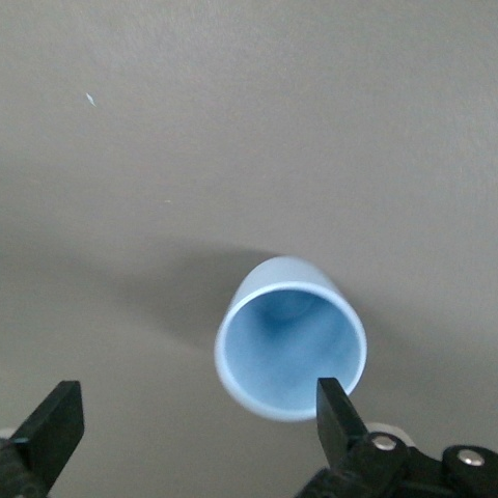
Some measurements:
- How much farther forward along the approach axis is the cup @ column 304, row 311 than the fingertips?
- 6.1 in
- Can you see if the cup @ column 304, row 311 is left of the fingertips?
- No
